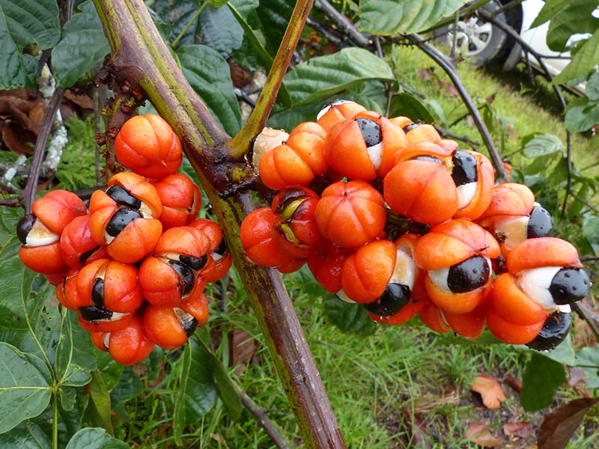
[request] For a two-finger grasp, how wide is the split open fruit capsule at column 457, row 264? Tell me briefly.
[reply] About 24 mm.
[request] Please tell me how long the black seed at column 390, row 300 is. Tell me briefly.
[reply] 12 mm.
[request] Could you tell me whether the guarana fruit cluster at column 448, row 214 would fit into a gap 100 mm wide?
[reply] Yes
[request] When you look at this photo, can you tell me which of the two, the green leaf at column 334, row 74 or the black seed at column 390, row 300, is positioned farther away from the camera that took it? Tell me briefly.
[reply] The green leaf is the more distant one.
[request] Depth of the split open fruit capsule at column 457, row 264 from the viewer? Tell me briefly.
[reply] 196 mm or so.
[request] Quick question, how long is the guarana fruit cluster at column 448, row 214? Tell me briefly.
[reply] I'd put the guarana fruit cluster at column 448, row 214 at 94 mm.
